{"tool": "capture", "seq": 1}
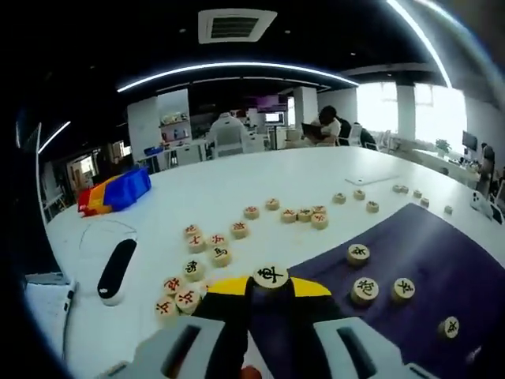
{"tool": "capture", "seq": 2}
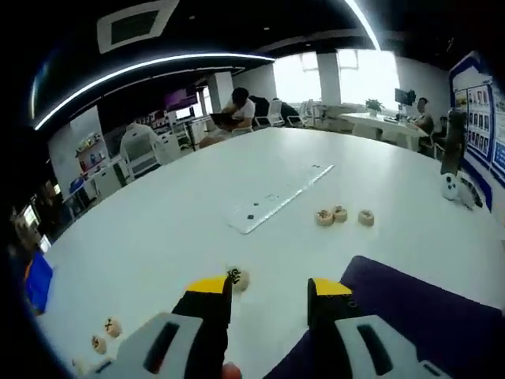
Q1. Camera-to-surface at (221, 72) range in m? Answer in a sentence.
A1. It's 4.616 m away.

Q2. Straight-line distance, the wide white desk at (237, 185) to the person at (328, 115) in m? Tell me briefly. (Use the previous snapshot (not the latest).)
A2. About 2.139 m.

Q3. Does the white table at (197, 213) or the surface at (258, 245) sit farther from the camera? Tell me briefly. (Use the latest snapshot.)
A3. The white table at (197, 213).

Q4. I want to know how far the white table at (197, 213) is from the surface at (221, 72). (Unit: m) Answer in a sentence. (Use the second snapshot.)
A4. The distance is about 6.691 m.

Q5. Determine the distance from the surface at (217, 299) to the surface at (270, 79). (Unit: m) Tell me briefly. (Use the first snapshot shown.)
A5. About 6.013 m, straight-line.

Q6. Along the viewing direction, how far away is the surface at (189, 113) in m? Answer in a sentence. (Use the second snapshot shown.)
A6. I'd estimate 2.409 m.

